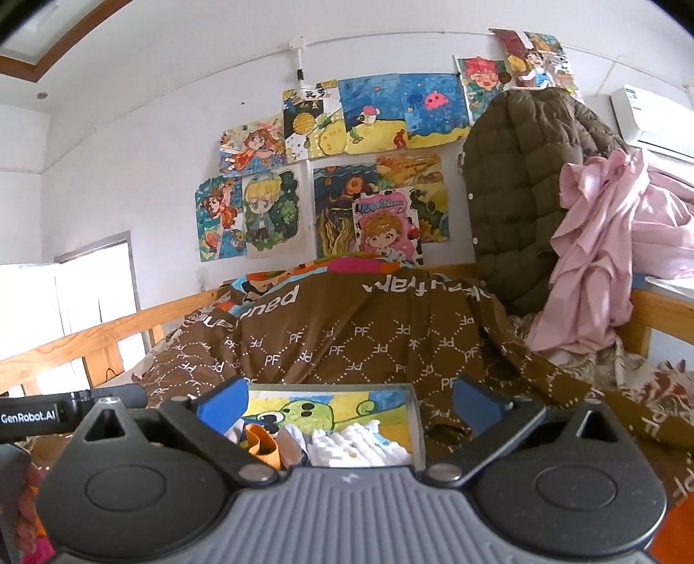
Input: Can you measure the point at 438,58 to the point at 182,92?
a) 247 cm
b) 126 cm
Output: b) 126 cm
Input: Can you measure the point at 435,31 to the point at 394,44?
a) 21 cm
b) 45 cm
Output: a) 21 cm
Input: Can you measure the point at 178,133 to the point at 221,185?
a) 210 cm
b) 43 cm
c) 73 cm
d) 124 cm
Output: b) 43 cm
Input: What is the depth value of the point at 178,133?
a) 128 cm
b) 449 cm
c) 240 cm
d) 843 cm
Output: a) 128 cm
